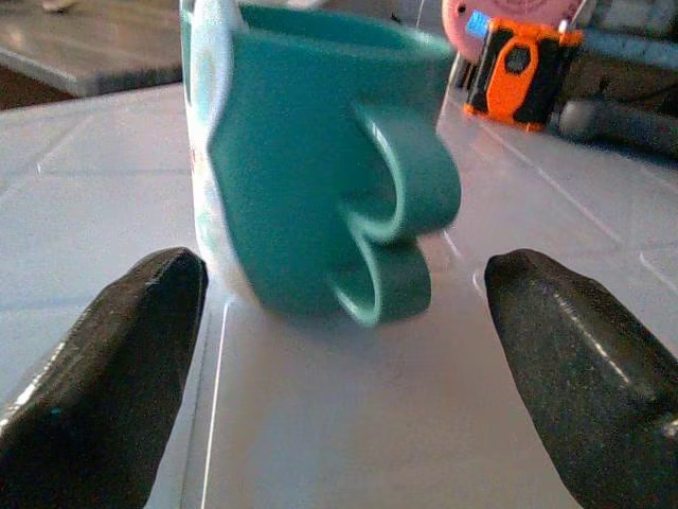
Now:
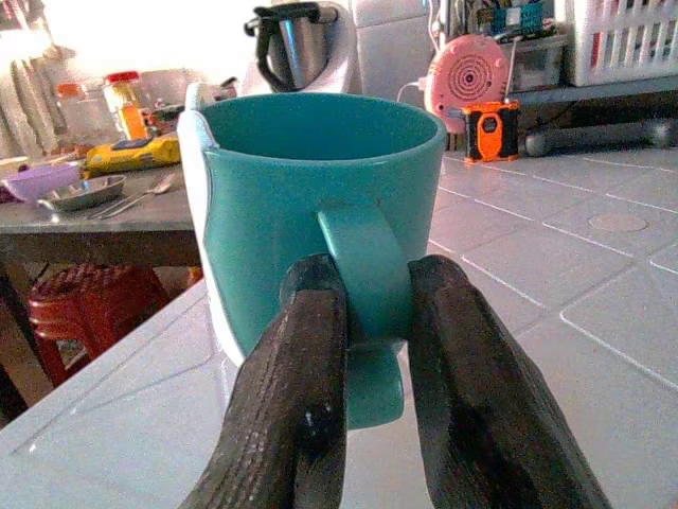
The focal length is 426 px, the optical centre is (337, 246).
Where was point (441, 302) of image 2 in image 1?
on the gripper
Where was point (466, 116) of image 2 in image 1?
[489, 34]
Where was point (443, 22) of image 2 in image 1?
out of view
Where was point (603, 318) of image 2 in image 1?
out of view
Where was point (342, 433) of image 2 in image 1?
on the gripper
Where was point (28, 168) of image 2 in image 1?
out of view
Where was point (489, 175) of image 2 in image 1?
[480, 144]
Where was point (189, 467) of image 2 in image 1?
out of view
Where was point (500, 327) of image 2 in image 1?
on the gripper
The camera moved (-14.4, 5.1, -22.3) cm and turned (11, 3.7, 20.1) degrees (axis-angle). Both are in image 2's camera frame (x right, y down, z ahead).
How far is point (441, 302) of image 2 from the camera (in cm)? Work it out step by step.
In image 1: it moves with the camera, so can't triangulate
Estimated depth ≈ 7.6 cm
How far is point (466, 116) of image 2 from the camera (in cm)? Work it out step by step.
In image 1: (489, 34)
Lens distortion: small
With the camera's turn undone = (489, 34) rotated by (-11, -3.7, -20.1) degrees = (388, 99)
Shift in x = 388 − 466 = -78 px
Pixels from centre = 388 − 337 = 51 px
Depth = (focal length × move right − pixels from centre × move ahead) / shift = (426 × (-14.4) − 51 × (-22.3)) / (-78) = (-6134.4 − (-1137.3)) / (-78) = -4997.1 / (-78) = 64.1 cm
